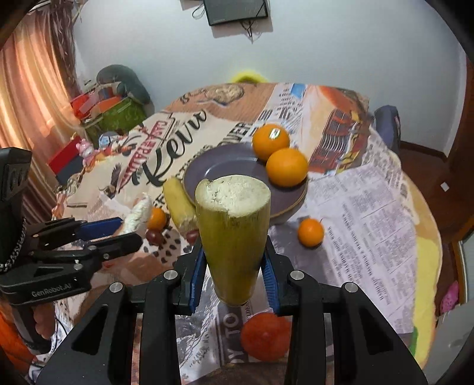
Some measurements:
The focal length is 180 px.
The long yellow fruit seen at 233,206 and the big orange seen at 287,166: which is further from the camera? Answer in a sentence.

Between the long yellow fruit seen at 233,206 and the big orange seen at 287,166, the object deeper in the scene is the big orange.

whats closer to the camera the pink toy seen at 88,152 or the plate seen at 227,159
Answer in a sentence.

Of the pink toy seen at 88,152 and the plate seen at 227,159, nearest the camera position is the plate.

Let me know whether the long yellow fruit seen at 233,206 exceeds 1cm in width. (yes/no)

yes

